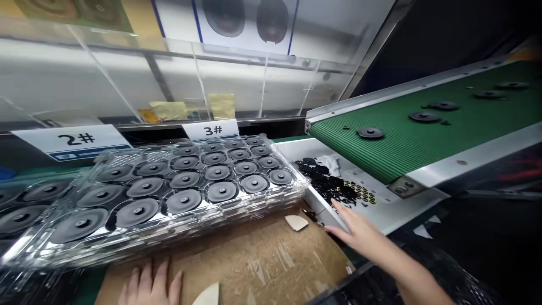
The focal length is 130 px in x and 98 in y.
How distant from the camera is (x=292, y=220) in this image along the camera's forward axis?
0.378 metres

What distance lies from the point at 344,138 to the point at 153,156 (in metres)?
0.574

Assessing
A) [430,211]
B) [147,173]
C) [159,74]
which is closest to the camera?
[147,173]

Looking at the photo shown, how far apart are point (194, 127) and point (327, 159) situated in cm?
62.5

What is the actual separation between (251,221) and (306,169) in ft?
1.034

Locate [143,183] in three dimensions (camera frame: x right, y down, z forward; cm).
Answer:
(-28.4, 9.3, 29.7)

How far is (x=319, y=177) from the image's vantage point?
0.540m

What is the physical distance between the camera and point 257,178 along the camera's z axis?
335mm

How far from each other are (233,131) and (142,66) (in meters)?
0.359

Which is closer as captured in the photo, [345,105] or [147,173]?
[147,173]

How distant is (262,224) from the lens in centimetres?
37.5

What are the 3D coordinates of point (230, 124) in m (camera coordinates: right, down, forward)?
(-0.171, -0.163, 0.582)

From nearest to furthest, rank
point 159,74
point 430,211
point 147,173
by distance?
point 147,173, point 159,74, point 430,211

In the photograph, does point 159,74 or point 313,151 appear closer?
point 159,74

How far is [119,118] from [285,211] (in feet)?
2.215

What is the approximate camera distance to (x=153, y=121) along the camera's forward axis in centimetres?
48.1

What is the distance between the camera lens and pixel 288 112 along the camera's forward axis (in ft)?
2.147

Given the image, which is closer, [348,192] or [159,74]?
[159,74]

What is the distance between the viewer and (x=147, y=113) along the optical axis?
17.76 inches

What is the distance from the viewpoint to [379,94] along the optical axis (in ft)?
1.721

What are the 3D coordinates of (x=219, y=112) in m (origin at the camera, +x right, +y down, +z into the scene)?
(-0.198, -0.212, 0.526)

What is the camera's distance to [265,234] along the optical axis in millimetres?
355

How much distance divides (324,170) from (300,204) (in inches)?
9.69
